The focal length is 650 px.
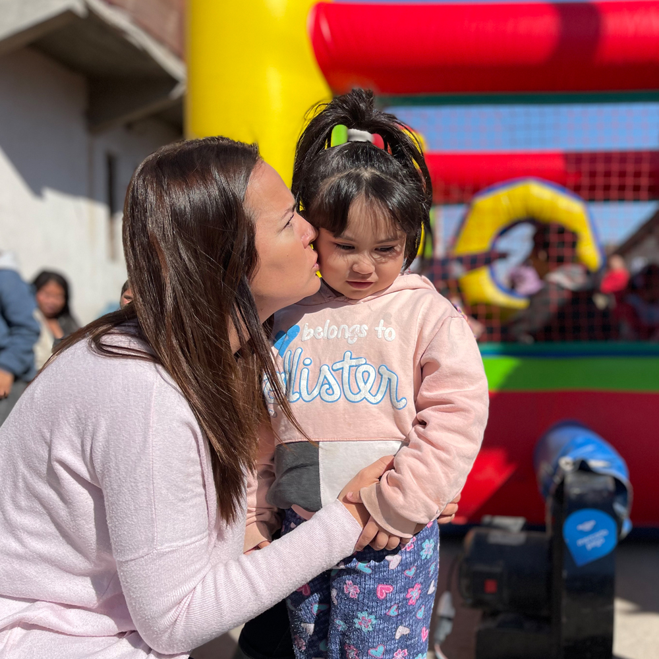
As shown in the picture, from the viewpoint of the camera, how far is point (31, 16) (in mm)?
7316

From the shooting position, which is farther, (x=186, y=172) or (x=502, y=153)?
(x=502, y=153)

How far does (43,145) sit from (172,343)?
900cm

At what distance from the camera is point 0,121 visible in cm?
806

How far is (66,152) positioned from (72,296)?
2.08 meters

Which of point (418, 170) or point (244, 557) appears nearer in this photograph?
point (244, 557)

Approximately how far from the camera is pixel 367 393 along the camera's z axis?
1.34 meters

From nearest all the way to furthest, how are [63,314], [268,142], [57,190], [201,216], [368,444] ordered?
[201,216] → [368,444] → [268,142] → [63,314] → [57,190]

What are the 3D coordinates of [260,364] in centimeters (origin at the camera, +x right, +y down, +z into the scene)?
(-14, 7, 130)

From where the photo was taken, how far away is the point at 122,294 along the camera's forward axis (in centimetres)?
160

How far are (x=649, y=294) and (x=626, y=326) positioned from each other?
382 mm

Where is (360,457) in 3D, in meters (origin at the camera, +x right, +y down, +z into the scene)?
(0.06, 0.26, 1.33)

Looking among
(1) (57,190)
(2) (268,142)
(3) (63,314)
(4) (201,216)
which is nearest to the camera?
(4) (201,216)

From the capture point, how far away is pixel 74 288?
374 inches

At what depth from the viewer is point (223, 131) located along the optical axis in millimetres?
2977

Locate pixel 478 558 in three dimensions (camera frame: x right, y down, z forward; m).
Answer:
(0.55, 0.84, 2.41)

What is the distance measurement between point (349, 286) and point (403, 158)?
35 centimetres

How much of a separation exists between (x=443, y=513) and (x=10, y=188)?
831 centimetres

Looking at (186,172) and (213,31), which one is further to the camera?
(213,31)

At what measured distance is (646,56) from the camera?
2.97m

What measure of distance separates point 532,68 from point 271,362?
2470 mm

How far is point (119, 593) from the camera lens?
3.71ft

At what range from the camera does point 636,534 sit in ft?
11.6
